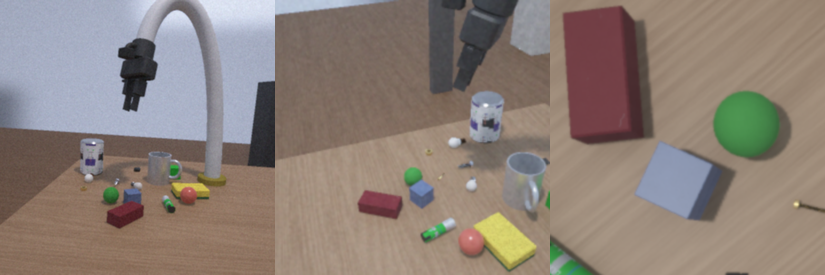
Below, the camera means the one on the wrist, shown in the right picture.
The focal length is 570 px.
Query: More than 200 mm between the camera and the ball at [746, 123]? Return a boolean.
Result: True
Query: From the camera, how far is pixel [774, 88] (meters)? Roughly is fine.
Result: 0.36 m
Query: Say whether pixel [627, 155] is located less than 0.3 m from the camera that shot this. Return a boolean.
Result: False
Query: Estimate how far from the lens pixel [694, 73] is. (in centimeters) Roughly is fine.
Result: 37 cm
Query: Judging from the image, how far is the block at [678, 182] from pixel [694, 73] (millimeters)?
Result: 81 mm
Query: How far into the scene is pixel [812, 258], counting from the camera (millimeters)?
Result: 338 mm
